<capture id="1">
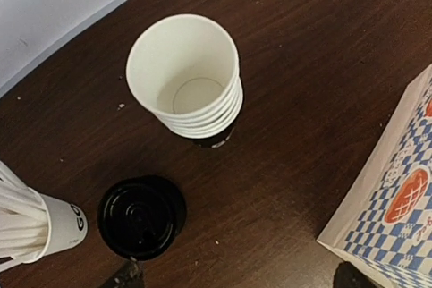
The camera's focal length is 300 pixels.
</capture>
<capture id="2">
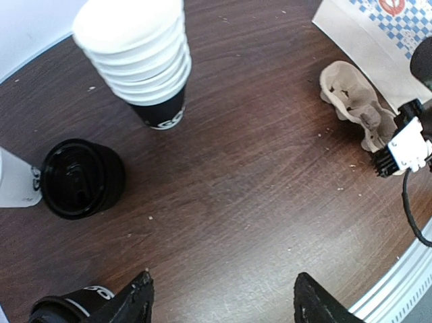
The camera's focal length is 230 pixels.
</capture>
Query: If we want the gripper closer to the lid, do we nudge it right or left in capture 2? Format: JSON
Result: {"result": "left"}
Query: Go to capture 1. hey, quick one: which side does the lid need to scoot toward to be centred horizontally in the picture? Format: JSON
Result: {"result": "right"}
